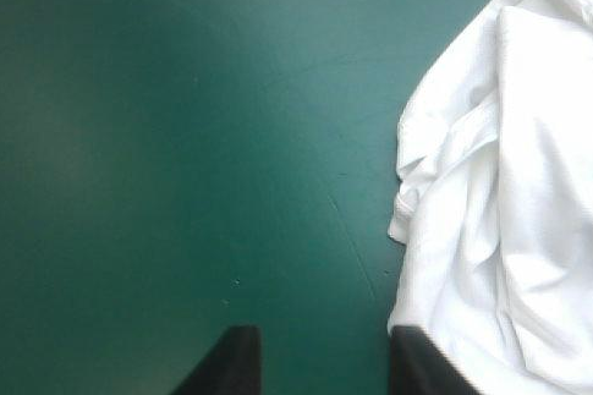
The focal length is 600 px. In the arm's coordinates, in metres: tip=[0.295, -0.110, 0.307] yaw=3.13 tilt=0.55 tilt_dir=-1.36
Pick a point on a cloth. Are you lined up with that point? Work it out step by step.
Cloth: pixel (538, 236)
Going straight down, the gripper lands at: (381, 332)
Gap right in the picture ≈ 0.082 m
Gap up in the picture ≈ 0.048 m
Picture right, in the arm's axes = (cos(yaw), sin(yaw)) = (cos(3.13), sin(3.13)) = (-1.000, 0.012)
Picture up, in the arm's axes = (-sin(yaw), cos(yaw)) = (-0.012, -1.000)
Move = gap right × picture right + gap up × picture up = 0.082 × (-1.000, 0.012) + 0.048 × (-0.012, -1.000) = (-0.083, -0.047) m
New position = tip + move = (0.295, -0.110) + (-0.083, -0.047) = (0.212, -0.157) m
Distance to move = √((-0.083)² + (-0.047)²) = 0.095 m
Lined up (within 0.02 m)? 0.095 ≥ 0.02, so no
